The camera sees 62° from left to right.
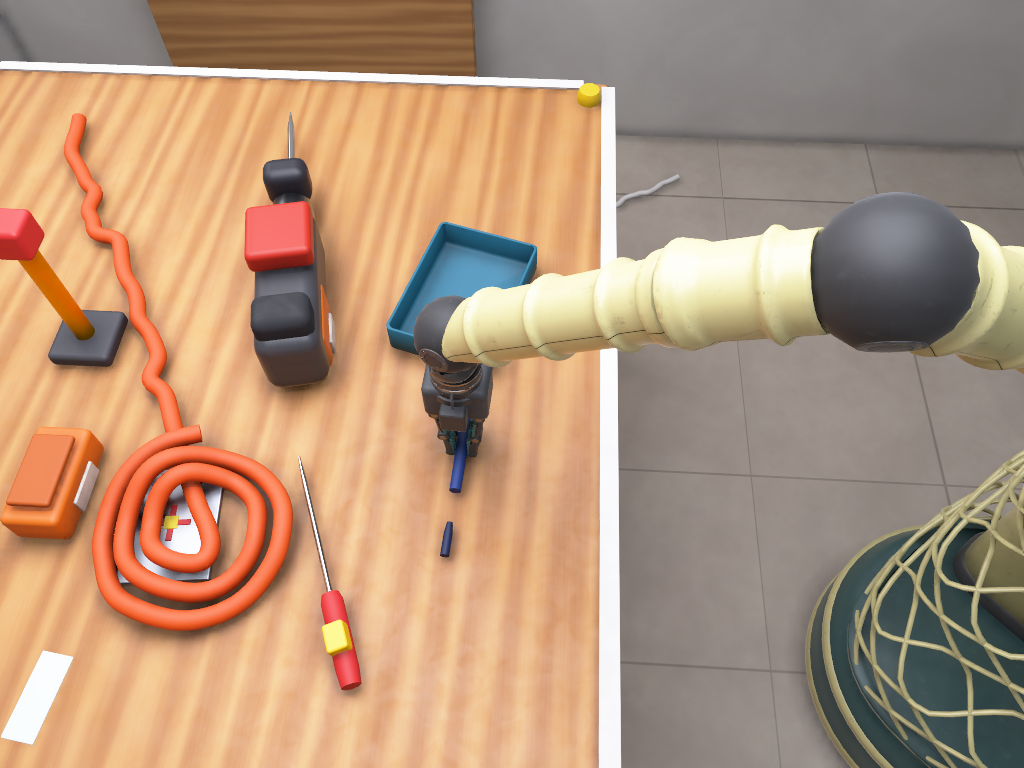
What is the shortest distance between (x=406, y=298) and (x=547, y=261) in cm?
23.9

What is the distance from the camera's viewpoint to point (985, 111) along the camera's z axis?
2.472 m

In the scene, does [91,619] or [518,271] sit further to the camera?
[518,271]

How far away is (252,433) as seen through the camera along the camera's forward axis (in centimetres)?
117.8

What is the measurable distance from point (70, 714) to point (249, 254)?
60.6cm

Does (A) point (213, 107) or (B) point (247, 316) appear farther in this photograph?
(A) point (213, 107)

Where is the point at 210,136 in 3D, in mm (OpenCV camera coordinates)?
(-532, -437, 1499)

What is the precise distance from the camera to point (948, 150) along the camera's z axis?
2581 millimetres

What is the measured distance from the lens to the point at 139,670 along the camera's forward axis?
1008mm

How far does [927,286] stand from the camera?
22.23 inches

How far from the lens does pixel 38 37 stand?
8.035 ft

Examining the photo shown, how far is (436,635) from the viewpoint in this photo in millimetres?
1028

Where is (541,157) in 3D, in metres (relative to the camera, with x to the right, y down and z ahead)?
(0.051, -0.391, 1.466)

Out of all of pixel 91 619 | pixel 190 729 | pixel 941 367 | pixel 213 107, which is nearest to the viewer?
pixel 190 729

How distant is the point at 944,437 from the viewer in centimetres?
205.3

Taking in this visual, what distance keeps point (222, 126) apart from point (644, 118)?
143.7 cm

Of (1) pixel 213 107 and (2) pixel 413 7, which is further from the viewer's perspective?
(2) pixel 413 7

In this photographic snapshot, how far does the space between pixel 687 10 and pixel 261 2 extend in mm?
1115

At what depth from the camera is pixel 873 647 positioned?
4.823 ft

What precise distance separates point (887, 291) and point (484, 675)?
0.657 meters

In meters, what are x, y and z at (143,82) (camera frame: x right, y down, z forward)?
(-0.684, -0.560, 1.578)

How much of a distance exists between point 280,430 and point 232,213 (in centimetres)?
43.2

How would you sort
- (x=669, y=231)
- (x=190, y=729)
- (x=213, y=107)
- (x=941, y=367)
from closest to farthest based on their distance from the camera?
(x=190, y=729) → (x=213, y=107) → (x=941, y=367) → (x=669, y=231)
